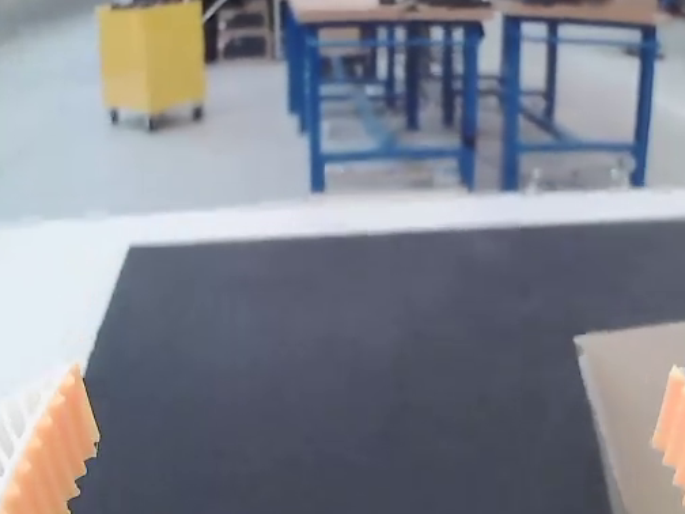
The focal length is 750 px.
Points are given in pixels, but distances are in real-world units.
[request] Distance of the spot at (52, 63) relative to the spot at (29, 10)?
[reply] 64 cm.
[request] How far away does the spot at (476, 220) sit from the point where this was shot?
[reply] 103 cm.
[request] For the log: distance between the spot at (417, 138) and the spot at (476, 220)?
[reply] 290 cm.
